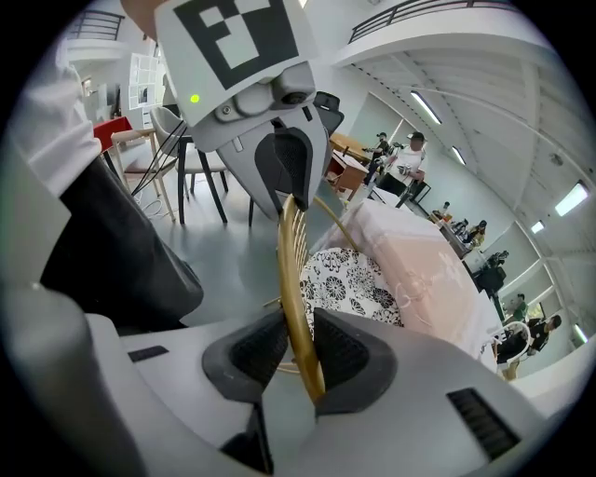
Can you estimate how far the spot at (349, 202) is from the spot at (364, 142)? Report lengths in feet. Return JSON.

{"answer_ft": 10.0}

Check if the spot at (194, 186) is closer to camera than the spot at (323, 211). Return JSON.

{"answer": true}

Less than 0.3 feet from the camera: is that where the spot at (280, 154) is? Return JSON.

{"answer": false}

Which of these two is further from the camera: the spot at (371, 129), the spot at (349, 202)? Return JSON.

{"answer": "spot at (371, 129)"}

